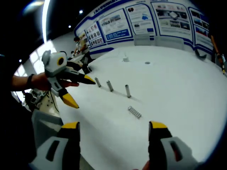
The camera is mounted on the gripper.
### how far away is the spot at (x=140, y=72) from the spot at (x=72, y=32)
Answer in cm.
518.4 cm

### How far back from the lens is the spot at (x=150, y=91) in cm?
27.4 cm

### How far back from the lens is the pins at (x=98, y=82) in cm?
38.1 cm

### The spot at (x=140, y=72) is how far from the camera in cm?
39.6 cm

### What's the straight distance from the spring at (x=134, y=111) over to the pins at (x=98, y=82) in cm?
24.1 cm

### 42 cm: is the spring at (x=134, y=111) farther than that from the camera?
no

### What's the distance from my viewpoint to the spot at (x=101, y=68) in cm?
59.0 cm

